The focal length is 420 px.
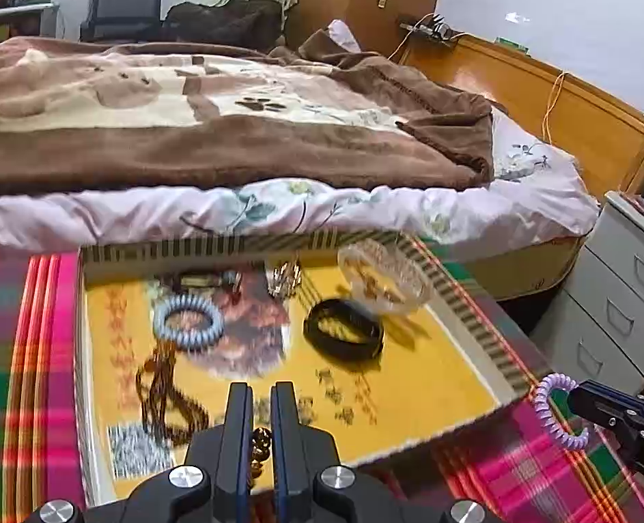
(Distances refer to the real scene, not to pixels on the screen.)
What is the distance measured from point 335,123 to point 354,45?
1.139 metres

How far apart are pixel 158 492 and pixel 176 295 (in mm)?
286

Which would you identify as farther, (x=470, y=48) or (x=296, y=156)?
(x=470, y=48)

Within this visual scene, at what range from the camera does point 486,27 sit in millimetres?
1705

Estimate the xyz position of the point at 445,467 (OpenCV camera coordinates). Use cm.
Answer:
(9.3, 14.4, 26.6)

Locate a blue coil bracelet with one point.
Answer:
(188, 323)

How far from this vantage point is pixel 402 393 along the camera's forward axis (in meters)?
0.311

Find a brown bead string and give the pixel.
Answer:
(160, 394)

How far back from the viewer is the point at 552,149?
1198 mm

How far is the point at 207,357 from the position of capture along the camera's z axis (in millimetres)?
289

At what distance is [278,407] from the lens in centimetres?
10.7

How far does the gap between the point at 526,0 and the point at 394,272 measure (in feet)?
6.153

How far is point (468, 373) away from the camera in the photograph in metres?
0.350

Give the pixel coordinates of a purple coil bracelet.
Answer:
(553, 412)

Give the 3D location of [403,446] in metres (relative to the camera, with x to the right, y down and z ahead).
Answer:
(0.052, 0.110, 0.233)

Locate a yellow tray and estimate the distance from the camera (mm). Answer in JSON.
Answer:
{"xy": [201, 244], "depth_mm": 362}

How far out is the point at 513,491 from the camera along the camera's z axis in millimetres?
257

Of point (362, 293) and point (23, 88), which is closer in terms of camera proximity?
point (362, 293)

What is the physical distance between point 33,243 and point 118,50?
53.71 inches

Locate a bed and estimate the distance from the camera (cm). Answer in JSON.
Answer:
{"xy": [133, 135], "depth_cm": 70.8}

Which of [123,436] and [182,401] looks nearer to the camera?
[123,436]

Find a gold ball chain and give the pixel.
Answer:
[263, 446]

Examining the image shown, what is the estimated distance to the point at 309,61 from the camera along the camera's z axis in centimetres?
187.6
